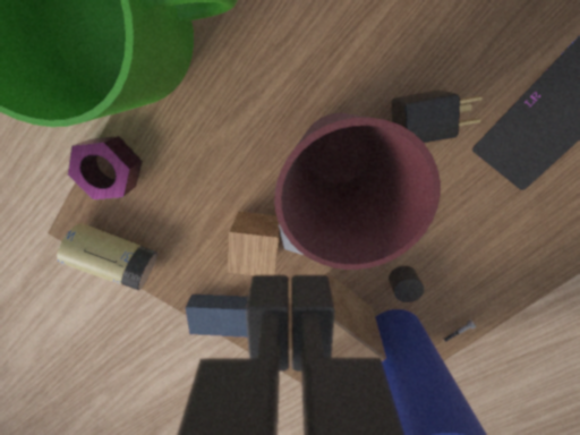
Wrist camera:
> is the cup near x=357, y=192 further away than 5 inches from cam
yes
> Give me the range from the camera to the spot at x=361, y=37. In inches, please.
~7.6 inches
> How far back from the lens is the spot at x=94, y=127 in inches?
~8.8 inches
